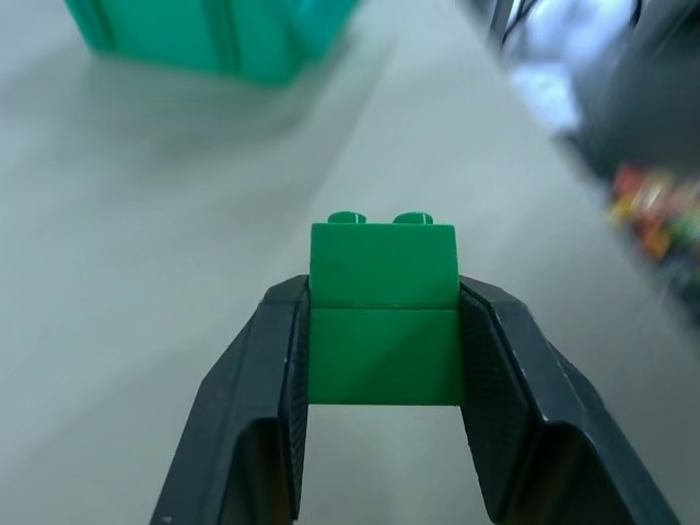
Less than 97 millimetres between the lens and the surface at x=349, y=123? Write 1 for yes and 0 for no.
0

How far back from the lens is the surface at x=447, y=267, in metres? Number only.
0.089

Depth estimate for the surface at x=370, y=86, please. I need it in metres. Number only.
0.261

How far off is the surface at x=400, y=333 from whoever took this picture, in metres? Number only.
0.085

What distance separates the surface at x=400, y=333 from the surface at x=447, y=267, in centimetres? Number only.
1.7

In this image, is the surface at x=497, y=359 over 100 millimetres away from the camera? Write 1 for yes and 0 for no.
0

